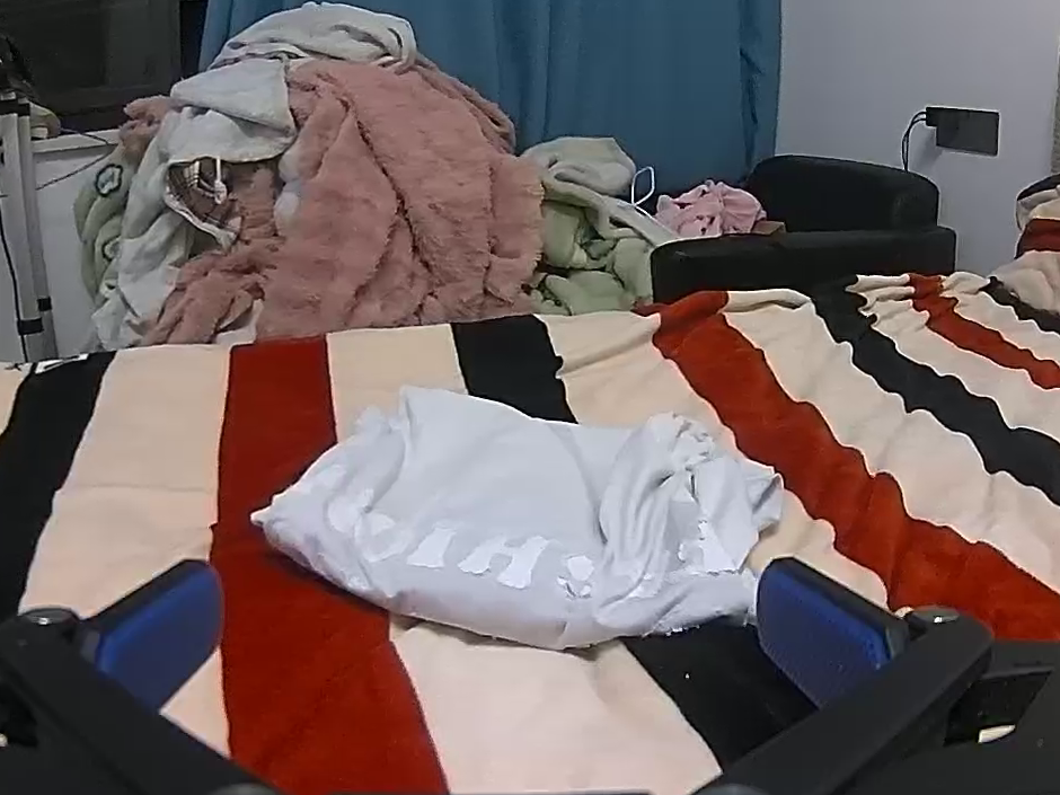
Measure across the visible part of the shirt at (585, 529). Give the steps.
True size ≈ 26.4 cm
Endpoints: (277, 495), (752, 548)
Size in pixels = √((752 - 277)² + (548 - 495)²) = 478 px
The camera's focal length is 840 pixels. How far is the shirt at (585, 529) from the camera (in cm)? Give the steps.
Distance = focal length · true size / size in pixels = 840 · 26.4 / 478 = 46.4 cm
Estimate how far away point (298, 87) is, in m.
1.280
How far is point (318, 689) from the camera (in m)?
0.356
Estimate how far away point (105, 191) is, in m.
1.443
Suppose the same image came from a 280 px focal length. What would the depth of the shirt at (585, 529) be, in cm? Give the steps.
Distance = focal length · true size / size in pixels = 280 · 26.4 / 478 = 15.5 cm
